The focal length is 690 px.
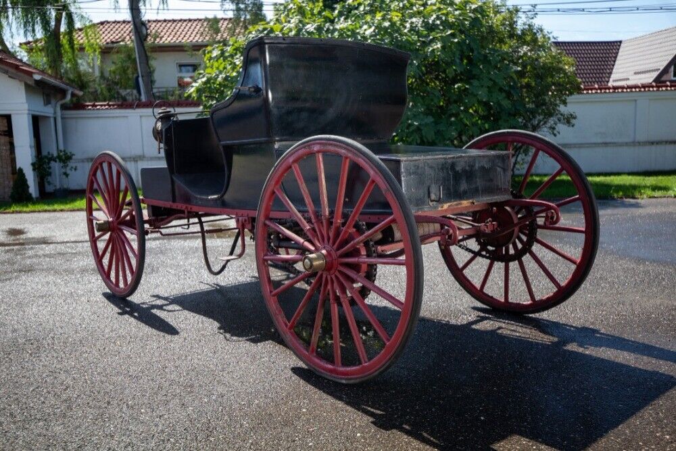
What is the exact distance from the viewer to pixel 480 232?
467 cm

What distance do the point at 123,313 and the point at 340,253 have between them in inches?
102

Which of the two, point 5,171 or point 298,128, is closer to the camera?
point 298,128

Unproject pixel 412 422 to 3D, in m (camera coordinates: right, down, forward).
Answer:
(0.37, 0.97, 3.40)

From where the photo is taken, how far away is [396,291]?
20.1 ft

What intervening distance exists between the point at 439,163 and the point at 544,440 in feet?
5.41

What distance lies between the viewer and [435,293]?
5934 mm

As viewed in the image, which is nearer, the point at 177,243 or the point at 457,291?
the point at 457,291

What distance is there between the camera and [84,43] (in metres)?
24.1

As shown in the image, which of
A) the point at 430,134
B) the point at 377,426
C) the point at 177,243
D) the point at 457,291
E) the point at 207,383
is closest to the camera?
the point at 377,426

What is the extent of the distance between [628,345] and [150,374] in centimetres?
302

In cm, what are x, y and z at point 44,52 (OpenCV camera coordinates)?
(-957, -565, 2253)

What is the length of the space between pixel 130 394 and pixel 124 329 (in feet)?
4.49

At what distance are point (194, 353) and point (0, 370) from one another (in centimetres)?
120

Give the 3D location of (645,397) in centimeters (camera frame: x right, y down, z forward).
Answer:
(162, 90, 363)

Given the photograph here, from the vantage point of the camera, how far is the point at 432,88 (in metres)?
12.1

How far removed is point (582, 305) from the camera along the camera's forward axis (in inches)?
212

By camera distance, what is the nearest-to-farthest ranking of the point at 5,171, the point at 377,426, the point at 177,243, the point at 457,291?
the point at 377,426, the point at 457,291, the point at 177,243, the point at 5,171

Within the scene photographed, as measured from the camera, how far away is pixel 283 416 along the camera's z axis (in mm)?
3537

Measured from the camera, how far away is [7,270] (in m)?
7.54

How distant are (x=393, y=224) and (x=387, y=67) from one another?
5.20 ft

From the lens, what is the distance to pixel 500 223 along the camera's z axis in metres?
4.87

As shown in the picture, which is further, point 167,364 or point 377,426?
point 167,364
